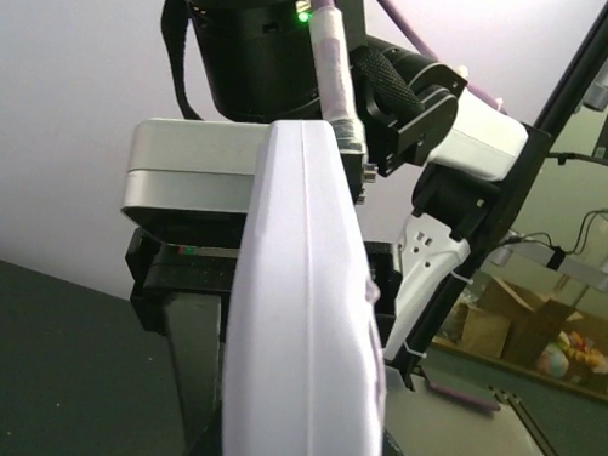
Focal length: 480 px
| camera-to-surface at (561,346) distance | 3.23 metres |
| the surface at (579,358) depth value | 3.28 metres |
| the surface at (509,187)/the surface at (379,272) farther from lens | the surface at (509,187) |
